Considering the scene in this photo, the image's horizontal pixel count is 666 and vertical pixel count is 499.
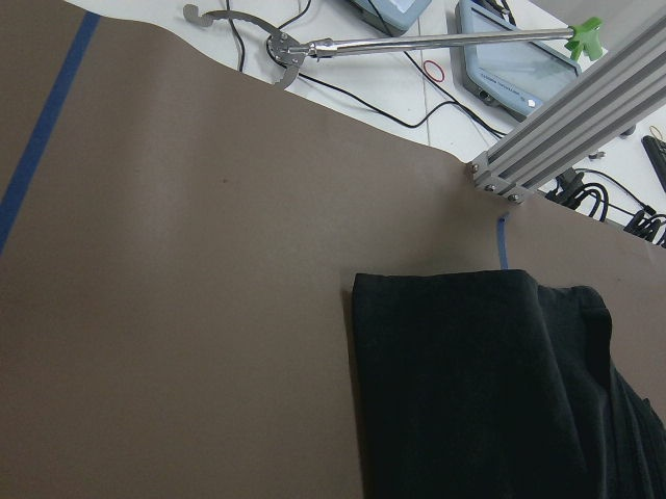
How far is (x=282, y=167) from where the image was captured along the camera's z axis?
39.2cm

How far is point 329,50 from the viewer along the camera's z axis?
2.012ft

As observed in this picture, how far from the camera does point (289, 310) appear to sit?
0.339m

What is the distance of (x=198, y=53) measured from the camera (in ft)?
1.311

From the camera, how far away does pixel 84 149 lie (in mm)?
319

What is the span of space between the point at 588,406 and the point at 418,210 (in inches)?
8.90

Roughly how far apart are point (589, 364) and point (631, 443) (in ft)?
0.247

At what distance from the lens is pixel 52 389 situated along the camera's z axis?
254mm

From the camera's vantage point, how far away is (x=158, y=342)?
0.948 feet

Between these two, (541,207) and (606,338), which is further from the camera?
(541,207)

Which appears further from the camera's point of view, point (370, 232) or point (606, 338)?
point (606, 338)

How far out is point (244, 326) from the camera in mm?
318

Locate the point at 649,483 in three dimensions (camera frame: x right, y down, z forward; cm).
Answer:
(27.6, 20.3, 41.9)

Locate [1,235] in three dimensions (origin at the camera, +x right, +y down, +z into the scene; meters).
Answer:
(-0.188, -0.010, 0.274)

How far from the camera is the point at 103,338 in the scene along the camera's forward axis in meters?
0.276

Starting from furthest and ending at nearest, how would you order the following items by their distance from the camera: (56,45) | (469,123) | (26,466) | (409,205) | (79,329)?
(469,123) > (409,205) > (56,45) > (79,329) > (26,466)

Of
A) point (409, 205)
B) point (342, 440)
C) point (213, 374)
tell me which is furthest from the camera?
point (409, 205)

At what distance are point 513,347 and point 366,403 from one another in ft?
0.431

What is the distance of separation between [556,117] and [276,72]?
1.086 ft

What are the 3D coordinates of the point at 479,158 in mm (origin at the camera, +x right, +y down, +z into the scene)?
(148, -96, 493)

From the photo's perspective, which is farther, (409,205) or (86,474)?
(409,205)

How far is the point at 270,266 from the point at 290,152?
0.360 feet

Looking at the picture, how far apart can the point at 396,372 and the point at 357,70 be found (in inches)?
18.31
